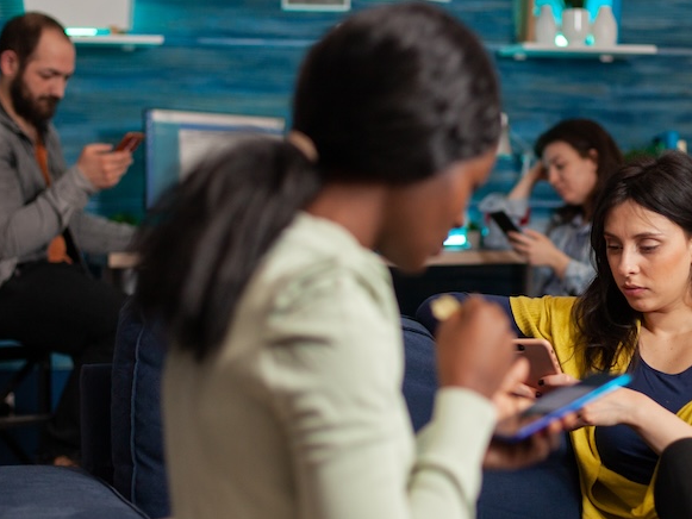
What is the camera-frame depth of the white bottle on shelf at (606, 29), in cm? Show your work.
Opposite edges: (604, 5), (604, 48)
True size across the view ≈ 16.1 cm
Size in pixels = 48 - 5 = 43 px
Focal length ≈ 1320 px
Distance from the camera = focal length × true size / size in pixels = 1320 × 16.1 / 43 = 494.2 cm
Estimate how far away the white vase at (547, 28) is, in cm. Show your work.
Opposite edges: (546, 4), (546, 46)
True size across the view ≈ 15.5 cm
Size in pixels = 46 - 4 = 42 px
Distance from the camera = focal length × true size / size in pixels = 1320 × 15.5 / 42 = 487.1 cm
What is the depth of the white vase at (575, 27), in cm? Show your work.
Opposite edges: (575, 7), (575, 47)
True size across the view ≈ 14.4 cm
Size in pixels = 47 - 7 = 40 px
Distance from the camera = focal length × true size / size in pixels = 1320 × 14.4 / 40 = 475.2 cm
